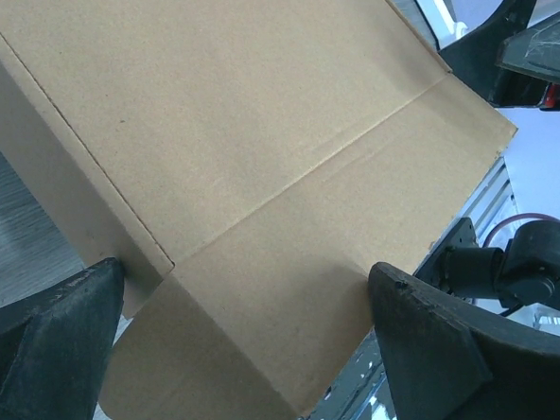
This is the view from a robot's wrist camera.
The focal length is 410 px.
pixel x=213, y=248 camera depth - 13 centimetres.
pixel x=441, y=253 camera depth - 52 centimetres.
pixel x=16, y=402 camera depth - 8 centimetres.
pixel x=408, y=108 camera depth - 23 centimetres.
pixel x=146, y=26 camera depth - 16 centimetres.
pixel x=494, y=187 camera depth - 70 centimetres.
